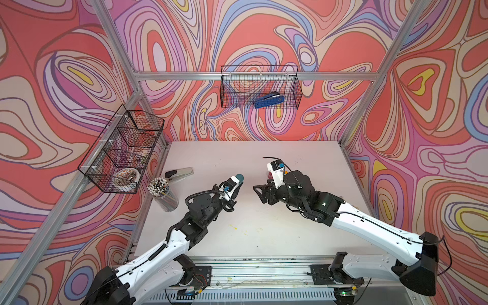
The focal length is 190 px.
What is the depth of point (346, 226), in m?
0.473
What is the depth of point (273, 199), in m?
0.626
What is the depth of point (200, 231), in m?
0.580
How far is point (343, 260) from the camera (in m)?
0.650
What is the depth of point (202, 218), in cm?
57.7
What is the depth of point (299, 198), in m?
0.536
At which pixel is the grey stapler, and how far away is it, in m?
(183, 173), 1.049 m
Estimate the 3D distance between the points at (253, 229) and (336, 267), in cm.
36.1
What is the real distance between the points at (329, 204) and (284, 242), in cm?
41.6
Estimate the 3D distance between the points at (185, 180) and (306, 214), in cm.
73.4
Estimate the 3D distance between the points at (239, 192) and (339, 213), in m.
0.347
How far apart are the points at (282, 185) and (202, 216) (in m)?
0.262
